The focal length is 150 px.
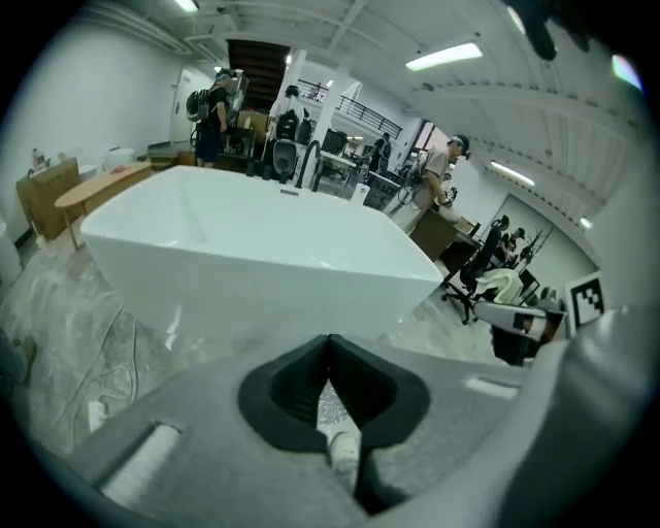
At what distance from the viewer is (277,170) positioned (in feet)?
6.196

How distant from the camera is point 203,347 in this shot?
21.01 inches

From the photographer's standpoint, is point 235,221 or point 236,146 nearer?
point 235,221

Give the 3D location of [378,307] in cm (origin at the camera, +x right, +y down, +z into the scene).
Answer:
(21.7, 21.1, 64.5)

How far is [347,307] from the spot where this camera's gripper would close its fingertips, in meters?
0.498

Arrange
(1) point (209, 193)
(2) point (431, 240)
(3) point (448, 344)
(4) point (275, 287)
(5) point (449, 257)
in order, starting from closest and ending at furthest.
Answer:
(4) point (275, 287), (1) point (209, 193), (3) point (448, 344), (2) point (431, 240), (5) point (449, 257)

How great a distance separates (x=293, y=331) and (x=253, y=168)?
0.911 metres

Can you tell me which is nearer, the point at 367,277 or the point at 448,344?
the point at 367,277

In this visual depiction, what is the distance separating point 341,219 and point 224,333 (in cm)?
93.9

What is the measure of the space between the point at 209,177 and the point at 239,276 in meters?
0.754

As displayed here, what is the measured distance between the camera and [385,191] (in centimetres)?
365.3

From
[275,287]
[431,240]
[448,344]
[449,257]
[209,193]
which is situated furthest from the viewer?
[449,257]

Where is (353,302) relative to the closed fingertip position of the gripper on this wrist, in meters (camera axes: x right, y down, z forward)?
(0.082, 0.109, 0.459)

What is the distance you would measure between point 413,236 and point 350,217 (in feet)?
3.549

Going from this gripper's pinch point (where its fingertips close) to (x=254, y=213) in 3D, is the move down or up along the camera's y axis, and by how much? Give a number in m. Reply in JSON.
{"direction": "up", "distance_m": 0.332}

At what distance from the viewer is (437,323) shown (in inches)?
48.75

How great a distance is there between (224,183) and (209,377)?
978 mm

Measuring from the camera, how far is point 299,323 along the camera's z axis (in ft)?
1.975

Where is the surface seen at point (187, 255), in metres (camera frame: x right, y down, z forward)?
(-0.340, -0.010, 0.296)

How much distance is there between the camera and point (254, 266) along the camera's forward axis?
1.182ft

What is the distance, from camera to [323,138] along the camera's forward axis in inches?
98.18

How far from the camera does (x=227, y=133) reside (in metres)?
1.826

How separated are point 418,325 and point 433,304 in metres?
0.485

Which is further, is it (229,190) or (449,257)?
(449,257)

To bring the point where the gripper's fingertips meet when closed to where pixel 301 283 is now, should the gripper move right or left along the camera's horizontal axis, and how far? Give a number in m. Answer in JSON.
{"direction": "left", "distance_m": 0.086}

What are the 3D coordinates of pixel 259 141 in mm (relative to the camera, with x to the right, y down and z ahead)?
(-1291, -2182, 2327)

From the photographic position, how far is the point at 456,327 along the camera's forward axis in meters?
1.283
